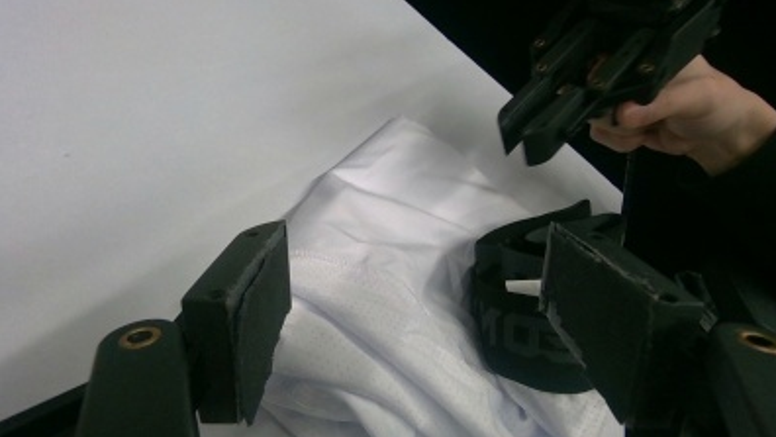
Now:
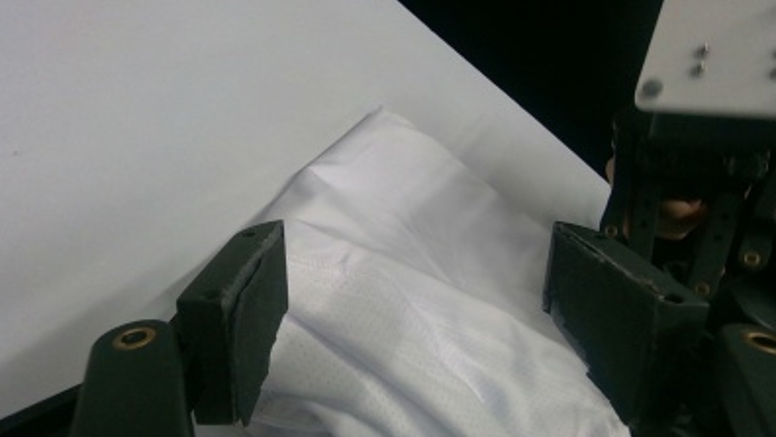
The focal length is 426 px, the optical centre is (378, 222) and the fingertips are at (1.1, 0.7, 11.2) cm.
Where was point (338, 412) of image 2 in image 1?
[361, 401]
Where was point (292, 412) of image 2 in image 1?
[316, 398]
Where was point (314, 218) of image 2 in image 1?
[336, 220]
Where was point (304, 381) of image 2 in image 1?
[326, 367]
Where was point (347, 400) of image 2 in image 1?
[370, 391]
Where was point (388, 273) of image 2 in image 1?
[403, 272]
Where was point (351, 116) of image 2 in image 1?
[372, 123]
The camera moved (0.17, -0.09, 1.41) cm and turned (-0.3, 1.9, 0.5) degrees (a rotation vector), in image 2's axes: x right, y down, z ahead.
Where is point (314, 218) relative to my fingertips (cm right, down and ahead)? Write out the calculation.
In image 1: (336, 220)
Lens distortion: small
Corrected for the turn = (336, 220) rotated by (0.3, -1.9, -0.5) degrees = (322, 218)
Disparity in x = 322 - 314 = 8 px, too small to triangulate
Depth: about 19.3 cm
Right of the camera = (x - centre x) * depth / focal length = (314 - 378) * 19.3 / 426 = -2.9 cm
Down from the camera = (y - centre y) * depth / focal length = (218 - 222) * 19.3 / 426 = -0.2 cm
Offset = (right, down, depth) - fingertips = (-2.9, -0.2, 19.3) - (1.1, 0.7, 11.2) = (-4.0, -0.9, 8.1) cm
Would closing now pinch that exact spot? no
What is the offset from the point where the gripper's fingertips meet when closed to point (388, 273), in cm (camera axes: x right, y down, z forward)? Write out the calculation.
In image 1: (403, 272)
Lens distortion: small
Corrected for the turn = (403, 272) rotated by (0.3, -1.9, -0.5) degrees = (389, 270)
Disparity in y = 270 - 273 = -3 px, too small to triangulate
Depth: about 18.2 cm
Right of the camera = (x - centre x) * depth / focal length = (388 - 378) * 18.2 / 426 = 0.4 cm
Down from the camera = (y - centre y) * depth / focal length = (273 - 222) * 18.2 / 426 = 2.2 cm
Offset = (right, down, depth) - fingertips = (0.4, 2.2, 18.2) - (1.1, 0.7, 11.2) = (-0.7, 1.5, 7.0) cm
Would closing now pinch that exact spot? no
